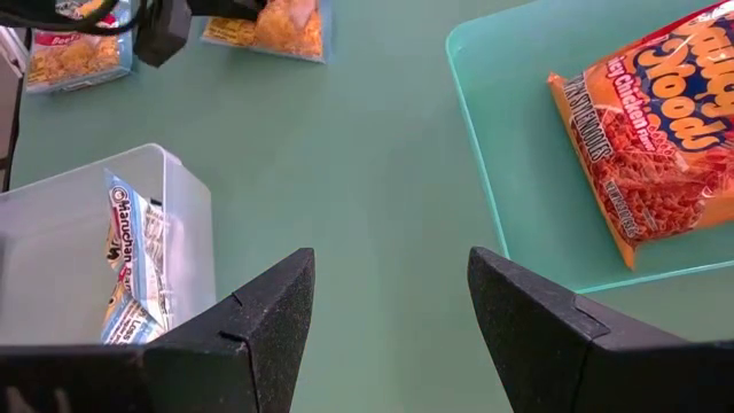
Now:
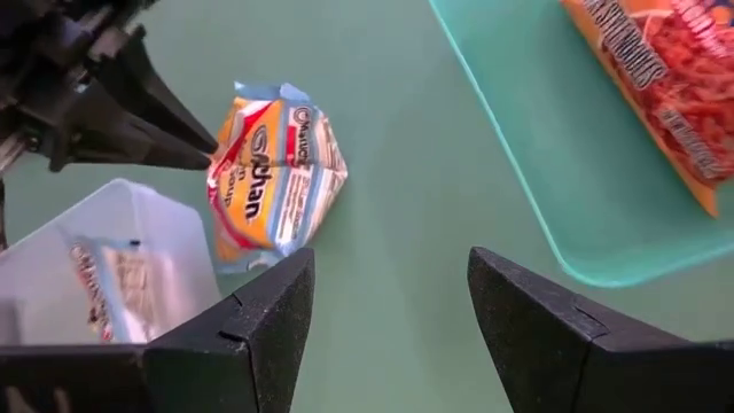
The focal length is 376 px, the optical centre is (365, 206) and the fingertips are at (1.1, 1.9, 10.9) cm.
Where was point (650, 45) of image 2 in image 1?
[604, 130]
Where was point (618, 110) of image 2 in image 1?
[575, 175]
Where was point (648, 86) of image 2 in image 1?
[599, 161]
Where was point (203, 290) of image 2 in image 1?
[203, 258]
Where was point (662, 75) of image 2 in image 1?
[609, 154]
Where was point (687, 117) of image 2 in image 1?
[621, 189]
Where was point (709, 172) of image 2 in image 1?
[630, 233]
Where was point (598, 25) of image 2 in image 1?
[571, 107]
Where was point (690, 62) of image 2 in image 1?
[629, 149]
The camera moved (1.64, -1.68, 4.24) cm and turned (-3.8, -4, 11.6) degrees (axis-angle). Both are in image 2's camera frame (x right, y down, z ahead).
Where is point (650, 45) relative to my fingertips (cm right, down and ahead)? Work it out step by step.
Match in image 1: (604, 130)
Lens distortion: small
Without the rotation = (604, 130) rotated by (3.8, 4, -11.6) degrees = (623, 47)
Shift in x = 623 - 650 = -27 px
Pixels from centre = 623 - 365 = 258 px
Depth = (focal length * move right - pixels from centre * move ahead) / shift = (376 * 1.64 - 258 * 4.24) / (-27) = (616.64 - 1093.92) / (-27) = -477.28 / (-27) = 17.7 cm
Right of the camera ~ 13.7 cm
Down from the camera ~ -7.7 cm
From the fingertips = (right, down, depth) - fingertips = (13.7, -7.7, 17.7) - (1.1, 1.9, 10.9) = (12.6, -9.6, 6.8) cm
Would the fingertips close on that exact spot? no
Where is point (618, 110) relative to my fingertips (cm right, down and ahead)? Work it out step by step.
Match in image 1: (575, 175)
Lens distortion: small
Without the rotation = (575, 175) rotated by (3.8, 4, -11.6) degrees = (600, 101)
Shift in x = 600 - 618 = -18 px
Pixels from centre = 600 - 365 = 235 px
Depth = (focal length * move right - pixels from centre * move ahead) / shift = (376 * 1.64 - 235 * 4.24) / (-18) = (616.64 - 996.4) / (-18) = -379.76 / (-18) = 21.1 cm
Right of the camera ~ 14.4 cm
Down from the camera ~ -5.4 cm
From the fingertips = (right, down, depth) - fingertips = (14.4, -5.4, 21.1) - (1.1, 1.9, 10.9) = (13.3, -7.3, 10.2) cm
Would the fingertips close on that exact spot? no
